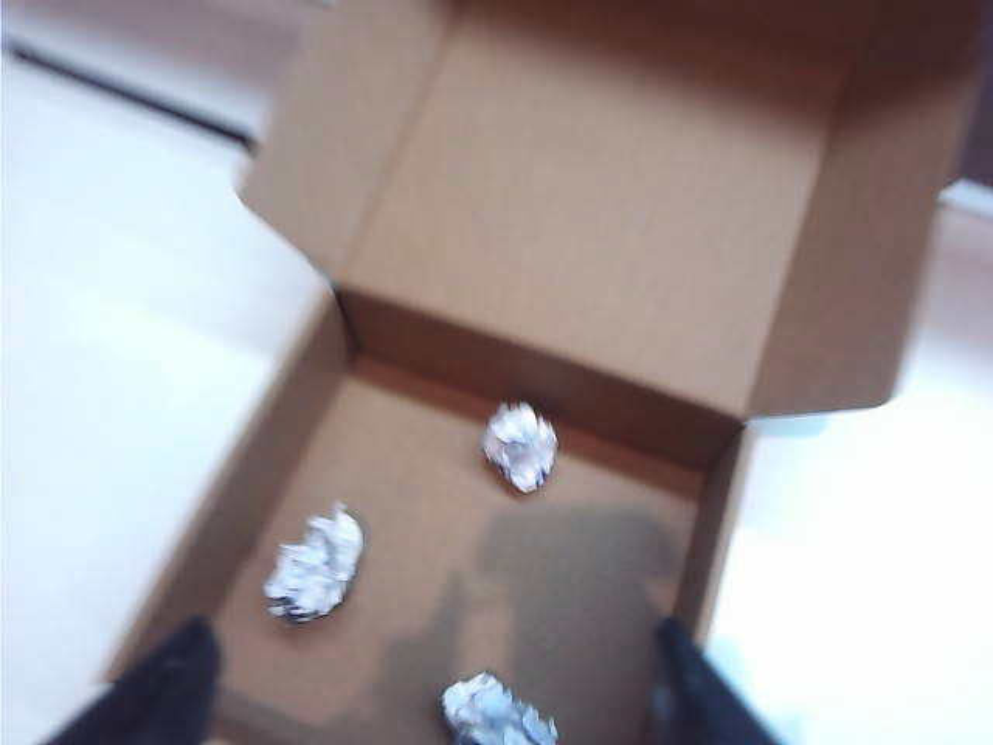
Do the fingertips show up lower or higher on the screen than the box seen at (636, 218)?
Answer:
Lower
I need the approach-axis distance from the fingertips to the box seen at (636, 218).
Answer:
268 mm
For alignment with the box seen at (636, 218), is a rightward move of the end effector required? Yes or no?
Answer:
Yes
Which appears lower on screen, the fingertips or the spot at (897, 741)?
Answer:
The spot at (897, 741)
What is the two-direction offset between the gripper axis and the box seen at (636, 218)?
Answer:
Right by 67 mm; down by 34 mm
